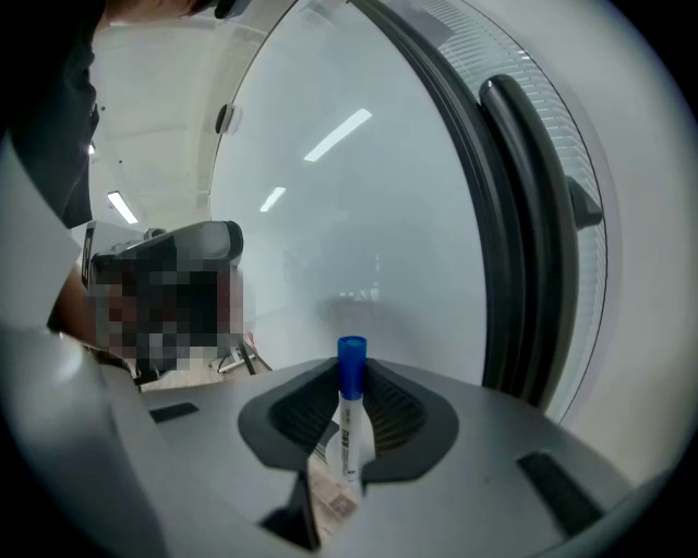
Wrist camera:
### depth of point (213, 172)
It's about 63.2 centimeters away.

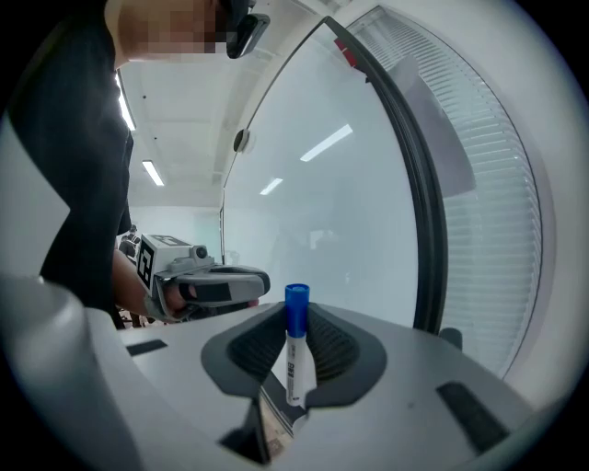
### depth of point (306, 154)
It's about 19.7 centimeters away.

